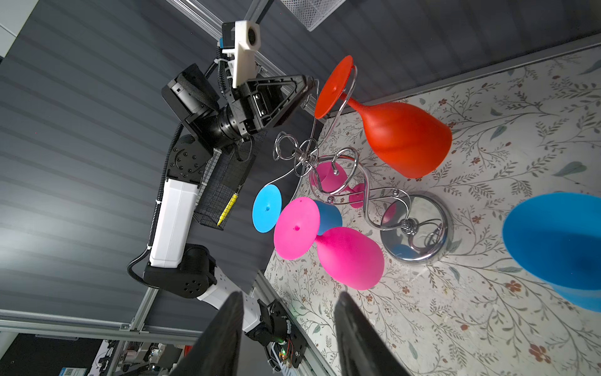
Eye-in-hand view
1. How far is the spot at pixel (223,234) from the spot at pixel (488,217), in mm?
802 millimeters
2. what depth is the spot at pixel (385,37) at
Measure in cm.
53.1 centimeters
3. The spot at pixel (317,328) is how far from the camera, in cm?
57.1 centimeters
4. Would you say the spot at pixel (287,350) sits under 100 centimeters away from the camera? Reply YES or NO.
YES
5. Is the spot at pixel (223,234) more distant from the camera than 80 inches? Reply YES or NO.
NO
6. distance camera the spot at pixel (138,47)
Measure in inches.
26.5 inches
